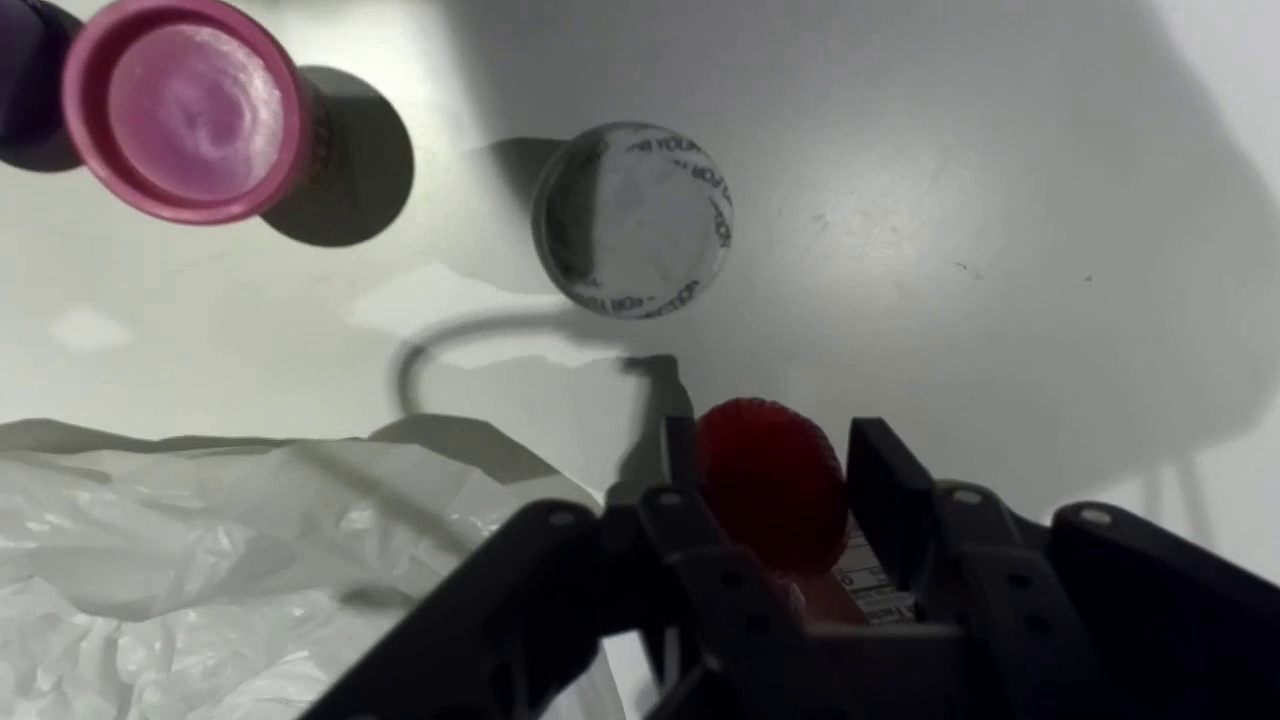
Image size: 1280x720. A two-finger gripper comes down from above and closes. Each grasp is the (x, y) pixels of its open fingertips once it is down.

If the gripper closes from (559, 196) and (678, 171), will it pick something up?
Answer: No

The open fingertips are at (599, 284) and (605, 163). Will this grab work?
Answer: No

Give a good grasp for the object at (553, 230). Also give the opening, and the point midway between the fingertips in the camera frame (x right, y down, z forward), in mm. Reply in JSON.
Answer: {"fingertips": [[599, 346], [649, 91]], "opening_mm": 62, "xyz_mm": [-5, -34, 179]}

